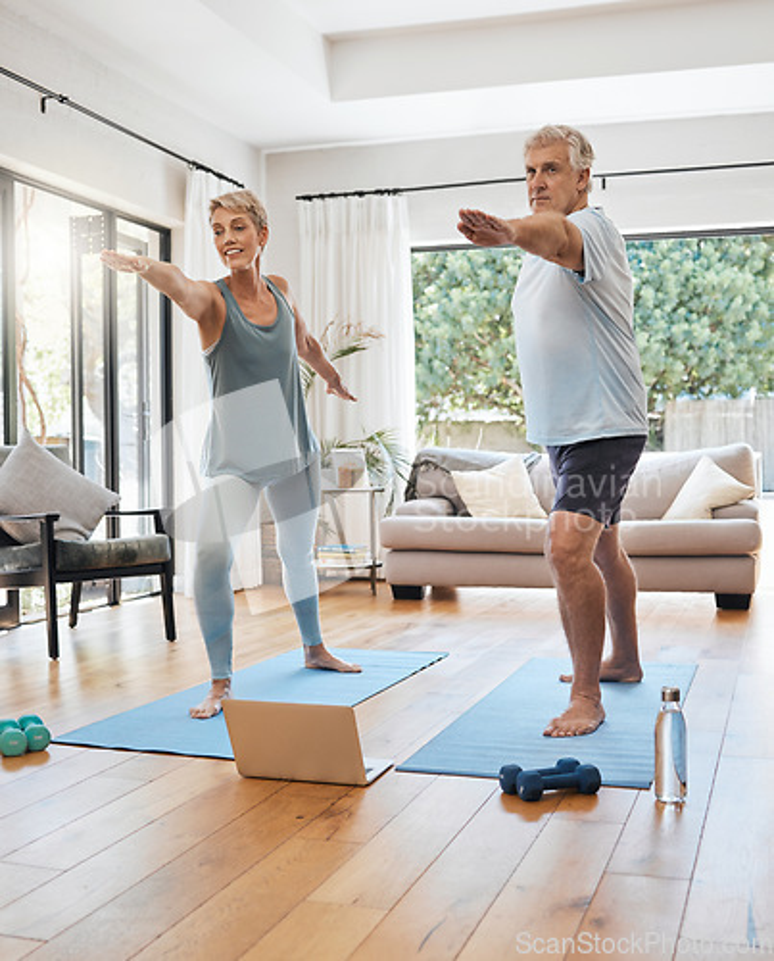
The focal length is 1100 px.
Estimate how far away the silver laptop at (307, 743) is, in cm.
232.6
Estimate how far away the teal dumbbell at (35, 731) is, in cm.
262.1
